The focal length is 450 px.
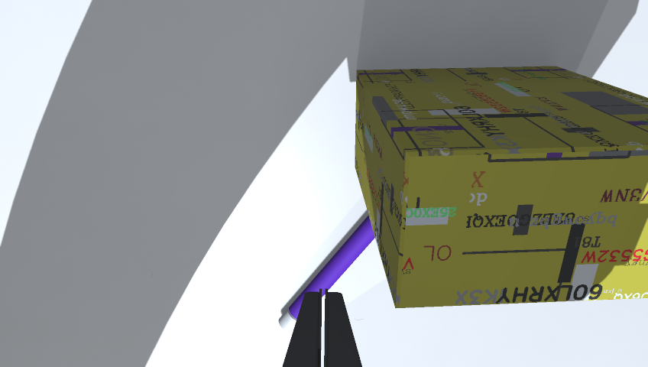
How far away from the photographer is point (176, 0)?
0.167m

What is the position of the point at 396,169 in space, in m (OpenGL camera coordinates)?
(0.017, 0.003, -0.105)

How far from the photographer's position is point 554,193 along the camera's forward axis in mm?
100

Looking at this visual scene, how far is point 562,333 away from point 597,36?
0.509ft

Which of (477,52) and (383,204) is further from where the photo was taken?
(477,52)

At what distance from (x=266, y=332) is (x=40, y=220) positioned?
11.8 centimetres

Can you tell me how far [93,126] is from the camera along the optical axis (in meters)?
0.185

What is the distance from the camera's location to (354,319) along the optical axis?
0.234m

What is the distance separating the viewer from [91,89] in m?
0.179

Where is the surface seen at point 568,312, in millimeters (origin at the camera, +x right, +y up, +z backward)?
(129, -68, -238)

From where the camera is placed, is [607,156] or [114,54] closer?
[607,156]

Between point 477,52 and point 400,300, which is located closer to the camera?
point 400,300

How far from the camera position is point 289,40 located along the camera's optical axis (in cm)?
17.5

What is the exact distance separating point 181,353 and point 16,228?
10.0cm

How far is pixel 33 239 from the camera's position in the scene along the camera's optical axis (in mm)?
206

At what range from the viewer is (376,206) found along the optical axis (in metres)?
0.139

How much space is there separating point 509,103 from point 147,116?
0.449ft
